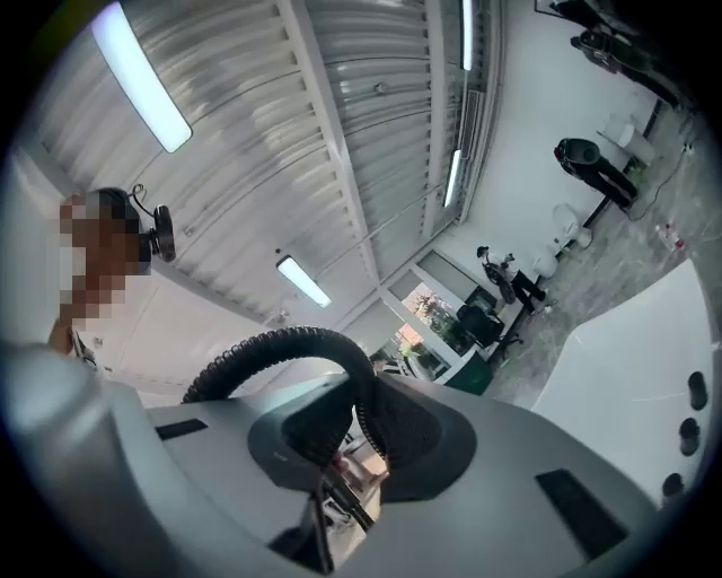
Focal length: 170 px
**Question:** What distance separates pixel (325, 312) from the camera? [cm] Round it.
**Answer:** It's roughly 325 centimetres from the lens.

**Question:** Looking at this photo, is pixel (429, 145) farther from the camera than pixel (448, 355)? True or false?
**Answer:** false

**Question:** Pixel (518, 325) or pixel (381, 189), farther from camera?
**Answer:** My answer is pixel (518, 325).

